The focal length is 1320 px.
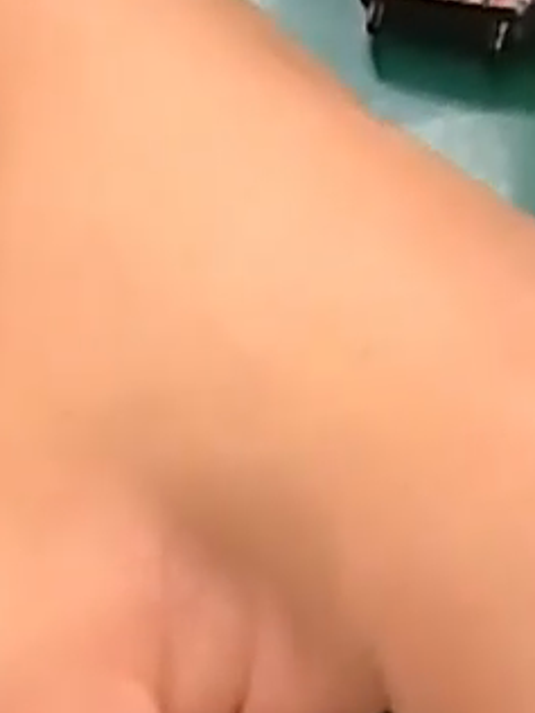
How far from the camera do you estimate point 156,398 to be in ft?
0.34

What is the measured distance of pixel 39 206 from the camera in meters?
0.13

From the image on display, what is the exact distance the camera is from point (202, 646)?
101 millimetres

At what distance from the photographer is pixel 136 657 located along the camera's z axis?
10.0cm

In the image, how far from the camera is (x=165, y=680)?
0.10 meters

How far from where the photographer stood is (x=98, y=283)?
114 mm

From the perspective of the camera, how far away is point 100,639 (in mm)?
100

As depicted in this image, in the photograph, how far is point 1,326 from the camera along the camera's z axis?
0.386 ft
